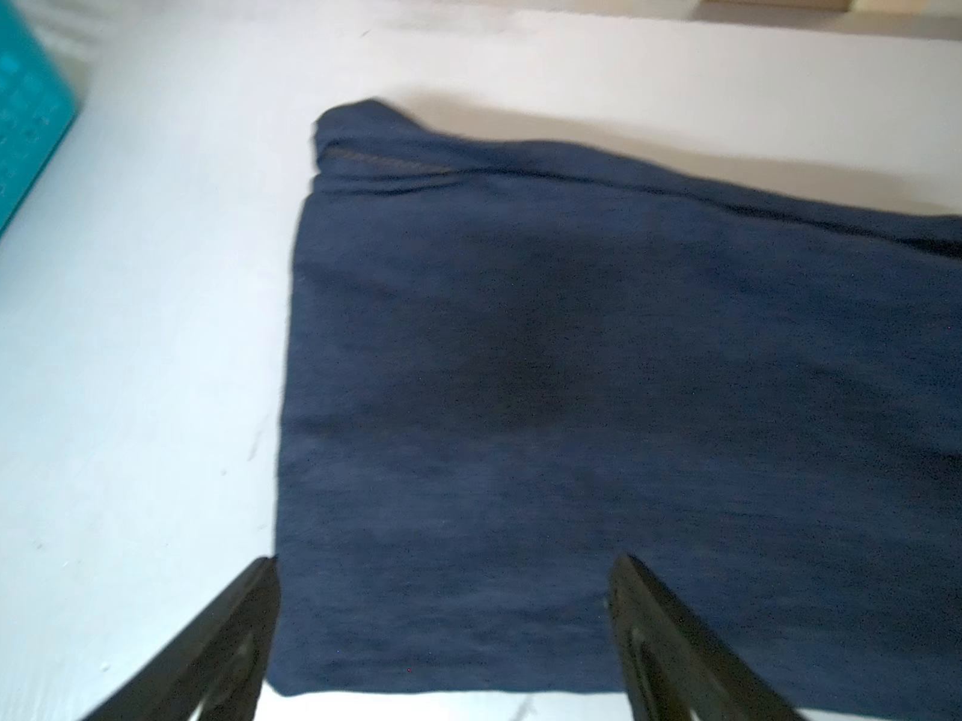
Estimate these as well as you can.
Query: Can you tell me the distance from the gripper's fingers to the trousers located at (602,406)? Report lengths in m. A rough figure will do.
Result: I'd put it at 0.12 meters.
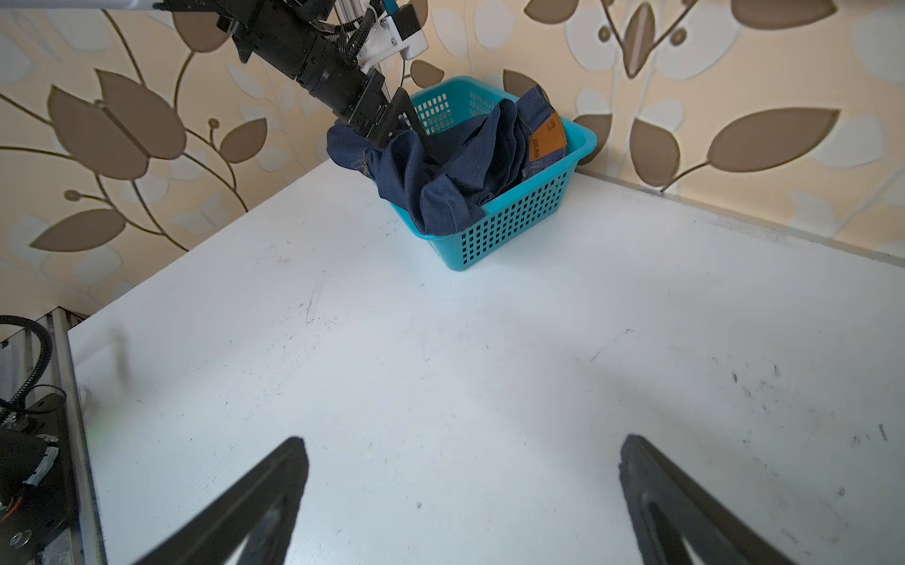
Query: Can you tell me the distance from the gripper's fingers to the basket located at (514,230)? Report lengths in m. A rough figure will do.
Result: I'd put it at 0.37 meters.
